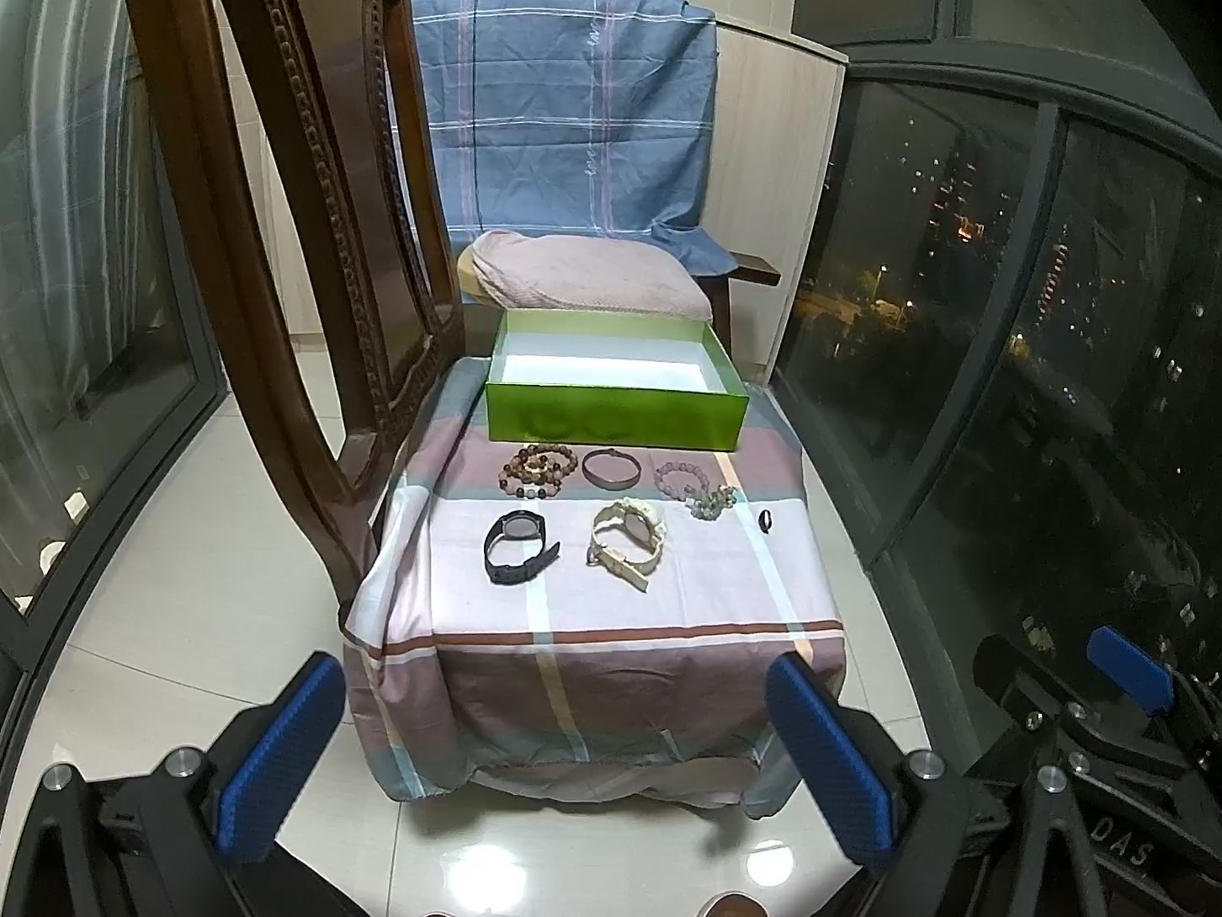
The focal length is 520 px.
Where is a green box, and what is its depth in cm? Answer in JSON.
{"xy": [625, 397], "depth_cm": 50.5}
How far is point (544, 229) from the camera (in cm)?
113.0
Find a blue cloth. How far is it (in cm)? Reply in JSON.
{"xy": [569, 93], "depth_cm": 94.6}
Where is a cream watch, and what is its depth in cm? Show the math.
Pixel: (629, 514)
Opposite edges: (611, 573), (644, 502)
Apparent size = √((644 - 611)² + (573 - 502)²) = 78 px
True size ≈ 6.5 cm
Depth = focal length × true size / apparent size = 520 × 6.5 / 78 = 43.3 cm
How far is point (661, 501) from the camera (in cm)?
48.8
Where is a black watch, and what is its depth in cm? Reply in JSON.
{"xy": [518, 525], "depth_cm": 44.4}
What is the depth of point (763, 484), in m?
0.513
